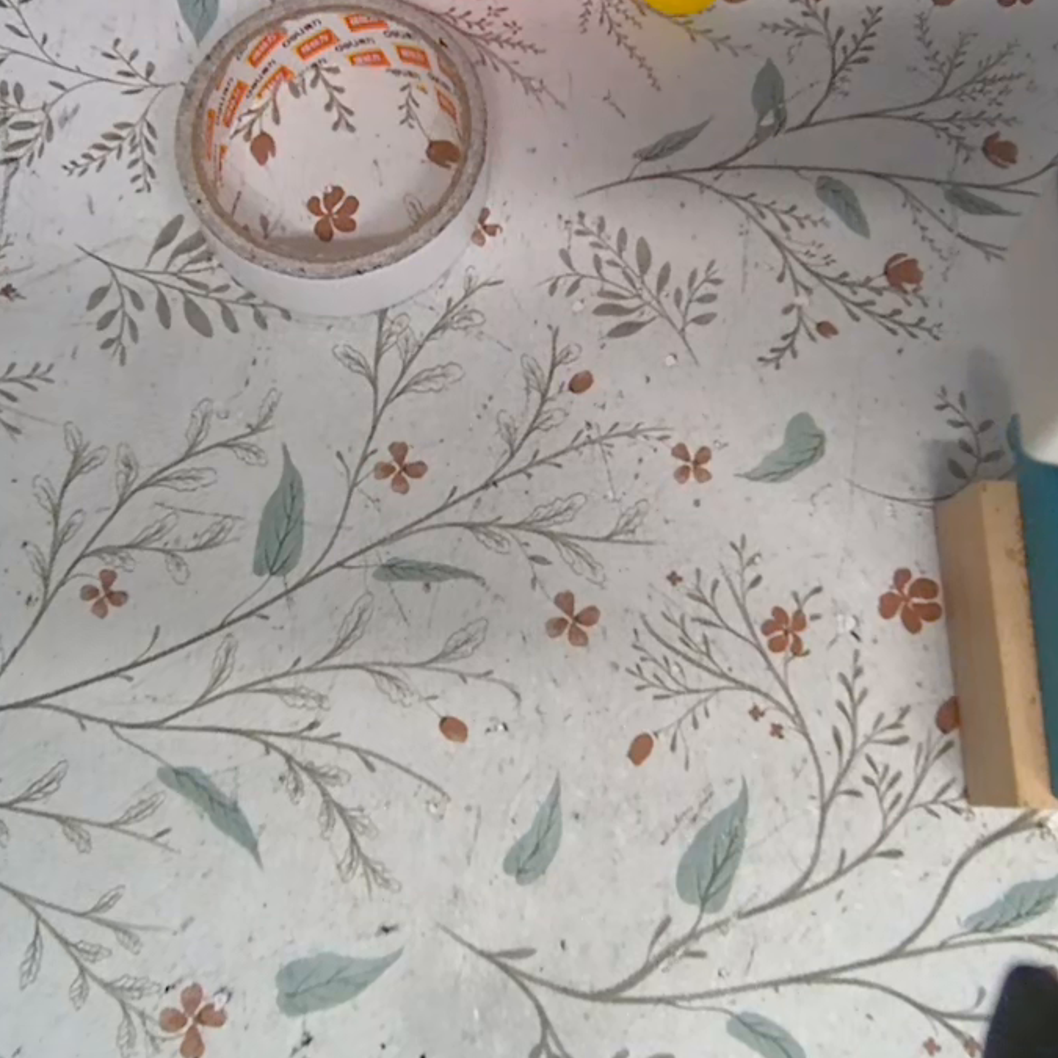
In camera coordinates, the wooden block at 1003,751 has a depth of 25.5 cm.
